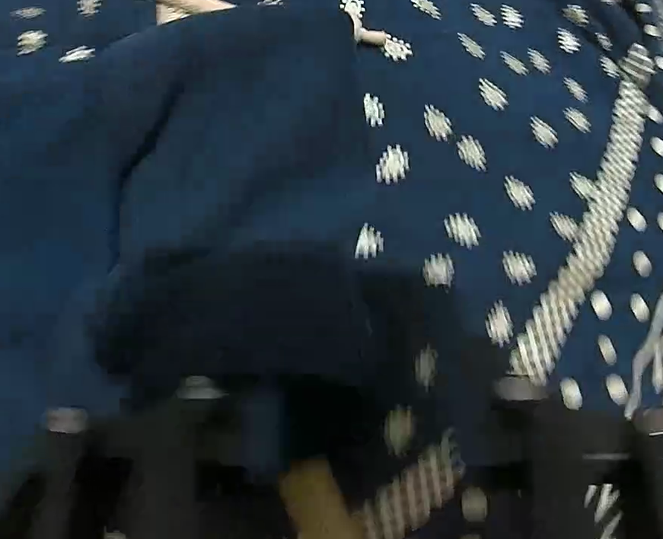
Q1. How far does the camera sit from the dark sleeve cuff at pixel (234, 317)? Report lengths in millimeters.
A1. It's 102mm away.

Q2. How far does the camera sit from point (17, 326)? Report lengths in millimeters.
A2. It's 103mm away.

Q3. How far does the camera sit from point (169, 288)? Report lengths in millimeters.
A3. It's 105mm away.

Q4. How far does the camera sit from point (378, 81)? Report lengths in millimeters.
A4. It's 136mm away.

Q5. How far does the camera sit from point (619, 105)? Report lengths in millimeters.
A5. It's 164mm away.

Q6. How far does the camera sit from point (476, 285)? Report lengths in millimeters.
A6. It's 126mm away.

